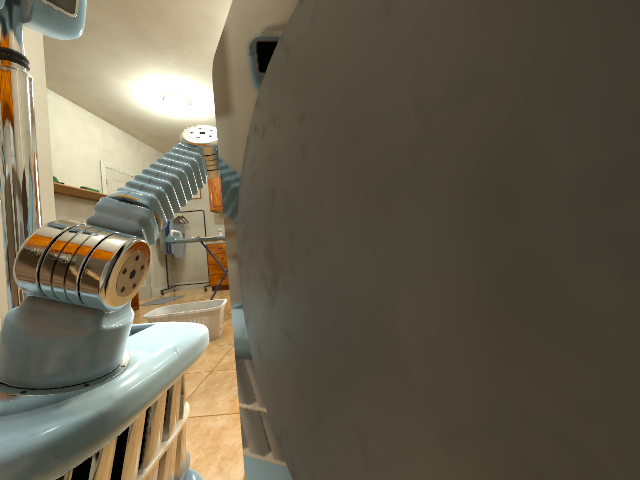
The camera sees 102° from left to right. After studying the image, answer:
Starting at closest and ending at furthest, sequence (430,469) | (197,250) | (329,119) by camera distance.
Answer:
1. (430,469)
2. (329,119)
3. (197,250)

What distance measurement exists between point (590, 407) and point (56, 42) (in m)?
4.014

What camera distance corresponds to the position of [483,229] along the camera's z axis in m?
0.088

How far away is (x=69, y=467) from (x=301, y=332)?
0.348 meters

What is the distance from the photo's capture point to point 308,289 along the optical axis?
18.8 cm

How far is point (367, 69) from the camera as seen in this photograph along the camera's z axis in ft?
0.418

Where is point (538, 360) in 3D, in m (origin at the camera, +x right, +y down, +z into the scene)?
(0.066, 0.036, 0.078)

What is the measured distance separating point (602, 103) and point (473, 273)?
5.6 centimetres

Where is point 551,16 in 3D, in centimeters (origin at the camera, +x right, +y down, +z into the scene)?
(6.3, -6.1, 7.1)

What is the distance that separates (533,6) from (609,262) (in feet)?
0.241

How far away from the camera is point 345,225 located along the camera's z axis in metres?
0.149

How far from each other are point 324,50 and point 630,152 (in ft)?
0.489

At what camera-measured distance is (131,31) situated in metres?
2.424

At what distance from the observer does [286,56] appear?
0.193 meters

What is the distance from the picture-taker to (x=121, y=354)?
40.0cm

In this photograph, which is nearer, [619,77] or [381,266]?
[619,77]

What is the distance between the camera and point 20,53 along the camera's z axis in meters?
0.482

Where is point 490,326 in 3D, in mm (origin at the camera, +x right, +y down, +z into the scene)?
(58, 29, 88)

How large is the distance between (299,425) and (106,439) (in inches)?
11.84

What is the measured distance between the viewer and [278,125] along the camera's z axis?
0.692 ft

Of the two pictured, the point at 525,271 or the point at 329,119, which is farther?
the point at 329,119

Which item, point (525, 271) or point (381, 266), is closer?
point (525, 271)

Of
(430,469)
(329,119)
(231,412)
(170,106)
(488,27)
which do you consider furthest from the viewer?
(170,106)
